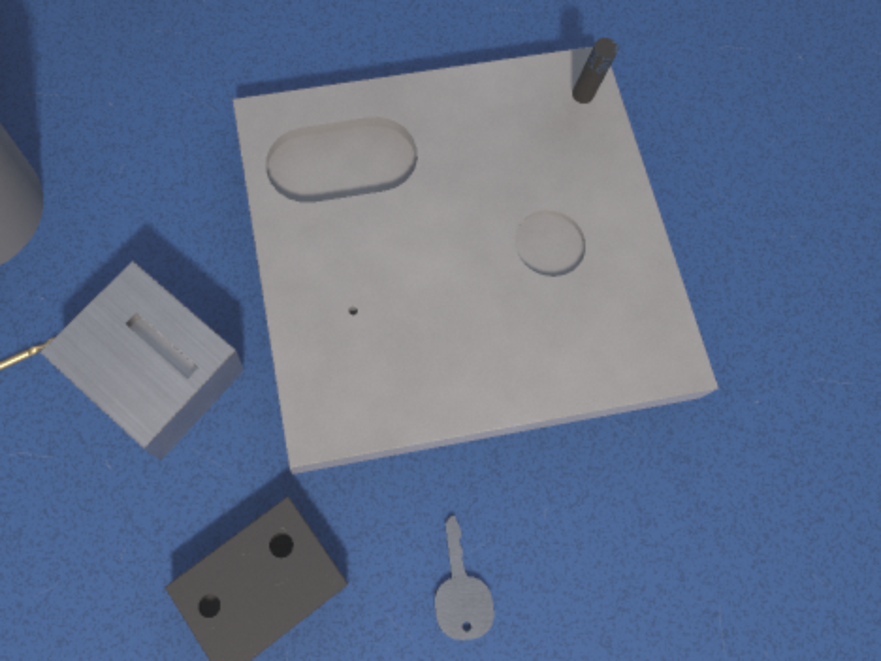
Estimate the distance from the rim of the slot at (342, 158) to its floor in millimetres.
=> 9
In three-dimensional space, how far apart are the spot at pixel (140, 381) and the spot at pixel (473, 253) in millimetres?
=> 164
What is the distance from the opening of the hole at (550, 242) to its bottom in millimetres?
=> 4
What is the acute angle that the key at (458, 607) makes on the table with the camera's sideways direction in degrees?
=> 83
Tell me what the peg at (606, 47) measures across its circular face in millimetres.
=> 11
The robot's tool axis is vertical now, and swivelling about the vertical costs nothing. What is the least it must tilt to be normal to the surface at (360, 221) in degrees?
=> 0
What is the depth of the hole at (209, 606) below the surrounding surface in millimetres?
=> 10
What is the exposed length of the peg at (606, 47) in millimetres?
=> 41
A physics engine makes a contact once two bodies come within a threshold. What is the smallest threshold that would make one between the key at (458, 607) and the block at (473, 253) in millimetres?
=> 32
